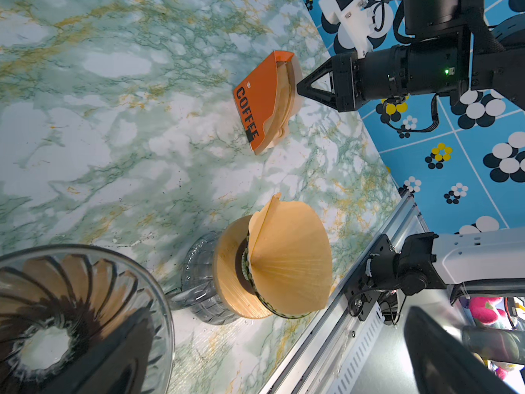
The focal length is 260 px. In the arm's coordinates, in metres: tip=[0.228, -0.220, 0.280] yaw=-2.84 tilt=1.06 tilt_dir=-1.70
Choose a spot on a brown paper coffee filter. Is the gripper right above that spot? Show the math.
Brown paper coffee filter: pixel (290, 261)
Spot straight below the gripper: (130, 311)
Offset right in the image ≈ 0.110 m
Offset up in the image ≈ 0.042 m
Image right, in the arm's axes = (cos(yaw), sin(yaw)) = (cos(-2.84), sin(-2.84)) = (-0.955, -0.297)
Image up, in the arm's axes = (-sin(yaw), cos(yaw)) = (0.297, -0.955)
Move = offset right × image right + offset up × image up = 0.110 × (-0.955, -0.297) + 0.042 × (0.297, -0.955) = (-0.093, -0.073) m
New position = tip + move = (0.228, -0.220) + (-0.093, -0.073) = (0.135, -0.293) m
Distance to move = √((-0.093)² + (-0.073)²) = 0.118 m
Lined up (within 0.02 m)? 0.118 ≥ 0.02, so no
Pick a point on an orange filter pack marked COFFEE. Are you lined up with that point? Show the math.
Orange filter pack marked COFFEE: pixel (267, 101)
Spot straight below the gripper: (130, 311)
Offset right in the image ≈ 0.120 m
Offset up in the image ≈ 0.276 m
Image right, in the arm's axes = (cos(yaw), sin(yaw)) = (cos(-2.84), sin(-2.84)) = (-0.955, -0.297)
Image up, in the arm's axes = (-sin(yaw), cos(yaw)) = (0.297, -0.955)
Move = offset right × image right + offset up × image up = 0.120 × (-0.955, -0.297) + 0.276 × (0.297, -0.955) = (-0.033, -0.299) m
New position = tip + move = (0.228, -0.220) + (-0.033, -0.299) = (0.195, -0.519) m
Distance to move = √((-0.033)² + (-0.299)²) = 0.301 m
Lined up (within 0.02 m)? 0.301 ≥ 0.02, so no
